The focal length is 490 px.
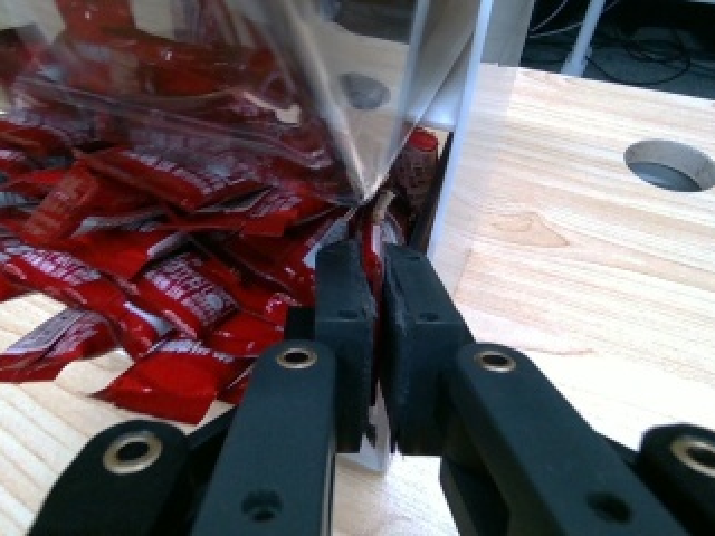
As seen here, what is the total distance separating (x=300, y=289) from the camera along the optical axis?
0.093m

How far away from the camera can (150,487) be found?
5.1cm

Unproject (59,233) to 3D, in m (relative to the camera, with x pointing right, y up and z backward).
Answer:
(-0.064, 0.007, -0.100)

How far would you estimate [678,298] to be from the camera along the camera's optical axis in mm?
231

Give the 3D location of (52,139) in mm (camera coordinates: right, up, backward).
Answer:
(-65, 27, -99)

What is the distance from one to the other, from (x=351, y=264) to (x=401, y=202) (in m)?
0.025

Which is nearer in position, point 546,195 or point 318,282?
point 318,282

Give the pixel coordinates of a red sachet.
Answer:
(369,228)

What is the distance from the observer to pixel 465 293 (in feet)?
0.766

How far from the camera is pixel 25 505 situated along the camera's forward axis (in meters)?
0.171

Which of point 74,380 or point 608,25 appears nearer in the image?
point 74,380

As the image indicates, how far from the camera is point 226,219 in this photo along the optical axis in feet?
0.305

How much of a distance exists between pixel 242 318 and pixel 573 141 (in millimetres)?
268

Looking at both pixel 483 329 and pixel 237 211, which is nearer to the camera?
pixel 237 211

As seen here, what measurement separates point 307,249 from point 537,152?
0.823 feet

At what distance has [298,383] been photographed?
0.067 m

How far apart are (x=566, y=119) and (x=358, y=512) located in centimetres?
27.7

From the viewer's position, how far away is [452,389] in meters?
0.074
